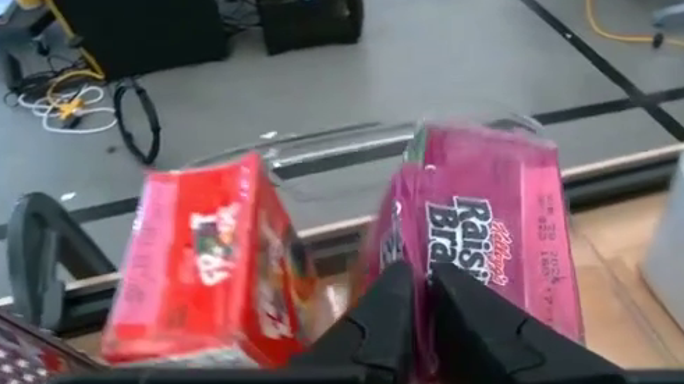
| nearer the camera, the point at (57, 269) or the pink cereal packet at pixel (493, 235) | pink cereal packet at pixel (493, 235) |
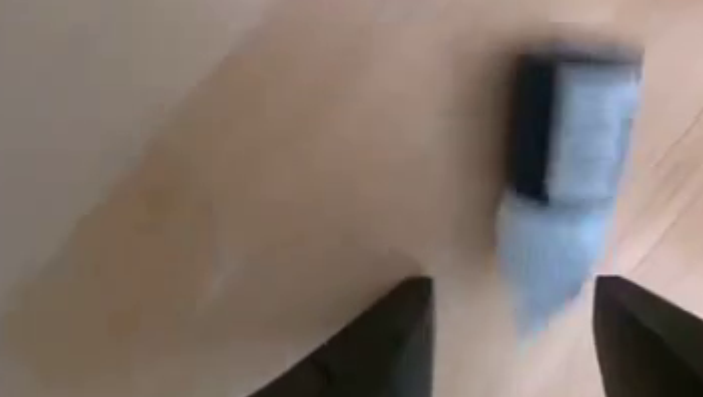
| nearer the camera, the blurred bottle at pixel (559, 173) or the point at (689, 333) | point at (689, 333) |
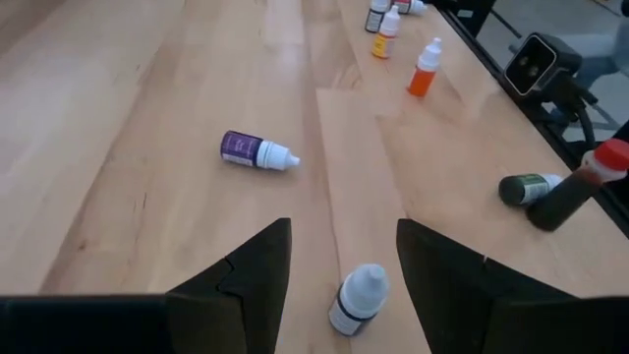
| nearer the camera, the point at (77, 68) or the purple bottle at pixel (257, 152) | purple bottle at pixel (257, 152) |
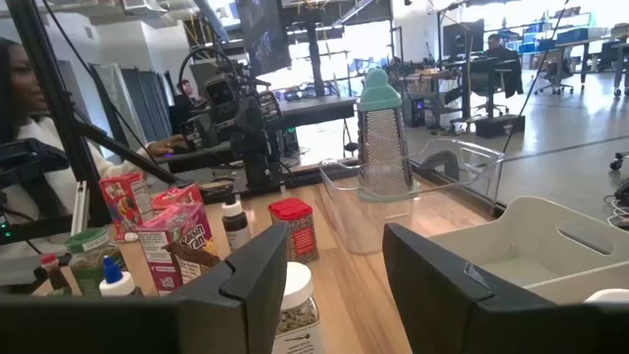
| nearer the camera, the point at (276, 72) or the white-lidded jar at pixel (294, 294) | white-lidded jar at pixel (294, 294) |
